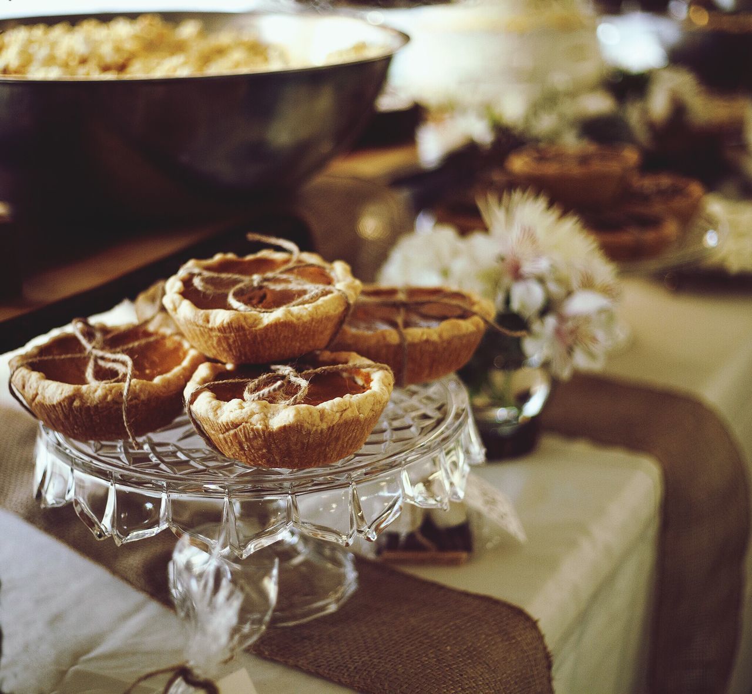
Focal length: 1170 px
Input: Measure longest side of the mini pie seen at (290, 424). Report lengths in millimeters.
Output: 93 mm
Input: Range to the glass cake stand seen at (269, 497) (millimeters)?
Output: 569 mm
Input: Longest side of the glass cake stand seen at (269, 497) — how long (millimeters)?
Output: 217 mm
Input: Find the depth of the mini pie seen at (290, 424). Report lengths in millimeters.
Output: 545 mm
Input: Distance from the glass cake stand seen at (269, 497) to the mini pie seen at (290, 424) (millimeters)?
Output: 46 mm
